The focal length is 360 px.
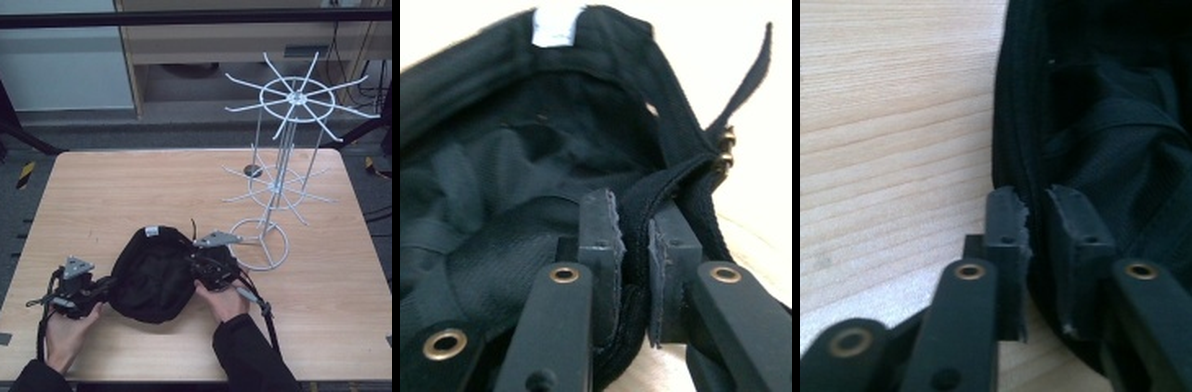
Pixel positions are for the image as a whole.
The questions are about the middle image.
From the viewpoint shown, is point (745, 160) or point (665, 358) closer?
point (665, 358)

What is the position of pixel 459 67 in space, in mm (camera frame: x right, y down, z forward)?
(-68, -64, 175)

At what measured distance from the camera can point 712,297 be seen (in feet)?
0.201

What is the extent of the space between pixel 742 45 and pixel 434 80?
0.594ft

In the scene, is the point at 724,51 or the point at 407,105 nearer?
the point at 407,105

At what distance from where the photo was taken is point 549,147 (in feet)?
0.588

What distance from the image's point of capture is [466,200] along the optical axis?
17.0 cm

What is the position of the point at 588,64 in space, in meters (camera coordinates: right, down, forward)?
(-0.004, -0.065, 0.175)

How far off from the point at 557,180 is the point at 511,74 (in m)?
0.064

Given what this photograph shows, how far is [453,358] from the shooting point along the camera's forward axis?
0.051 meters

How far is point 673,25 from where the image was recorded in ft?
0.789

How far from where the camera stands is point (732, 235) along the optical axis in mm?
156

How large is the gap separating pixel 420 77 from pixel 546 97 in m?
0.062

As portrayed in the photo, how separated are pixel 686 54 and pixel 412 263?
0.193 metres

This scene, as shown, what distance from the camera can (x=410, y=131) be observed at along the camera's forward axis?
18.0 cm

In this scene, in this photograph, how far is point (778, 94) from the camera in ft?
0.644

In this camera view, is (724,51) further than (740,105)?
Yes

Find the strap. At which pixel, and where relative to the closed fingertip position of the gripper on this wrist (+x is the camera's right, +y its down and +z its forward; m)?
(751, 80), offset (0.082, -0.073, 0.091)
